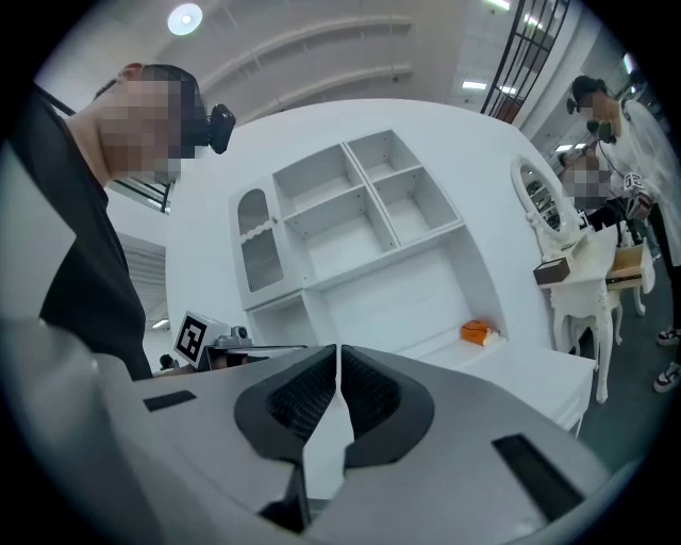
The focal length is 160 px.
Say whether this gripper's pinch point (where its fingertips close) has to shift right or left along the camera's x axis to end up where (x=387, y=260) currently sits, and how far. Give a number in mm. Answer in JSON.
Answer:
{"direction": "right", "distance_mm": 202}

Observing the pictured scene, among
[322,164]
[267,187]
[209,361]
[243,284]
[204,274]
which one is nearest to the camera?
[209,361]

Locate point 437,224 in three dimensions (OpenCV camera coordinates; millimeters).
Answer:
(474, -228, 707)

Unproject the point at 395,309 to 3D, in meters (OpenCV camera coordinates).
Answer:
(0.268, 0.192, 0.766)

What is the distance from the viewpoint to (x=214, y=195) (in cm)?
116.8

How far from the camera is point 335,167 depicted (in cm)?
84.7

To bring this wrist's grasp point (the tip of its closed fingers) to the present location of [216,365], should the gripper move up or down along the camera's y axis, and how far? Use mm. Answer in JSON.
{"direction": "down", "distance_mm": 71}

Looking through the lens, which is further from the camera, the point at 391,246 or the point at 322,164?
the point at 322,164

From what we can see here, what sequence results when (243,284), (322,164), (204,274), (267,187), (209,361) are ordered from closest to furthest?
(209,361) → (243,284) → (267,187) → (322,164) → (204,274)

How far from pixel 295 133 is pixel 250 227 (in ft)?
3.533

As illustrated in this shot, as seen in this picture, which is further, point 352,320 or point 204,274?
point 204,274

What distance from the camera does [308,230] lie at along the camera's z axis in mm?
826

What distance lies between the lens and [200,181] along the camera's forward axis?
4.221 feet

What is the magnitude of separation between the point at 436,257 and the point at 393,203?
0.380 meters

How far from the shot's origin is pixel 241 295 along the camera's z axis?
2.094 feet

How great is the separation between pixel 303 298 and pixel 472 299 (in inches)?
30.38

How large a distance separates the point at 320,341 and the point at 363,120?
1584 mm

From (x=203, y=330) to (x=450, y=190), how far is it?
1211mm

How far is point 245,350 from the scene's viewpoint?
0.176 m

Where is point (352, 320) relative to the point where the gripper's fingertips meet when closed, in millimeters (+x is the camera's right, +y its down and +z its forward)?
(65, 202, 687)

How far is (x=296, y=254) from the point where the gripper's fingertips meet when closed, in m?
0.612

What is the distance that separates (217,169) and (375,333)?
2025mm

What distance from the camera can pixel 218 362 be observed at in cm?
16.5

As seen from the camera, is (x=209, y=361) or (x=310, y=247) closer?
(x=209, y=361)

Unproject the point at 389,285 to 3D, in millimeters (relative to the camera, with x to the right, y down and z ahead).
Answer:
(246, 77, 792)

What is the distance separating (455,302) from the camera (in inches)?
27.96

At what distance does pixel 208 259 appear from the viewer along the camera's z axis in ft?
3.414
